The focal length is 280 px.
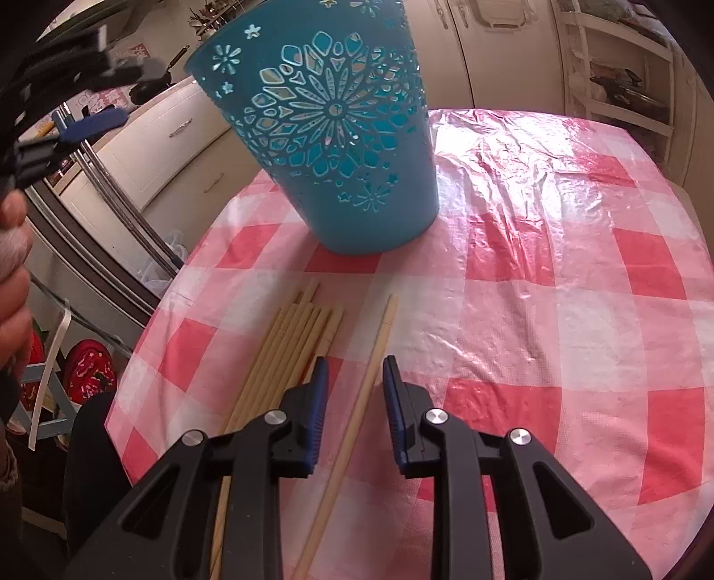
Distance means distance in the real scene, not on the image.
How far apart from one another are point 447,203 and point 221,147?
1333 millimetres

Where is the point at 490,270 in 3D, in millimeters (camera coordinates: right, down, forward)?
(75, -16, 140)

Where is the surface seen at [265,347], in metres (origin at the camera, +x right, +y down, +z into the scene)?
(-0.056, 0.030, 0.160)

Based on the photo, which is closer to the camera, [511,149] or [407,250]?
[407,250]

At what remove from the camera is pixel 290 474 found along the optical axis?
0.065 m

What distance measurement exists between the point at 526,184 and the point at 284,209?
21.9cm

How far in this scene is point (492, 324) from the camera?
0.123 m

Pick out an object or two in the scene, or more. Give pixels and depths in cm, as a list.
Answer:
- teal perforated holder (339, 147): 11.3 cm
- red-and-white checked table (558, 312): 11.1 cm

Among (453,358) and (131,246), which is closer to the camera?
(453,358)

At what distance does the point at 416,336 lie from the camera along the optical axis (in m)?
0.134

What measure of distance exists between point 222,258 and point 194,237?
41.17 inches

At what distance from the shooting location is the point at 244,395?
0.473 feet

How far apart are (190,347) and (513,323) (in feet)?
0.727

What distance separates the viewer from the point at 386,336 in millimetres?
140

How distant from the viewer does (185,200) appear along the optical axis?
38.40 inches

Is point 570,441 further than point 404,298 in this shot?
No

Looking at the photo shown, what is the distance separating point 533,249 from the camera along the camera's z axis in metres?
0.137

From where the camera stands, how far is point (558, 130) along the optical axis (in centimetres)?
19.6
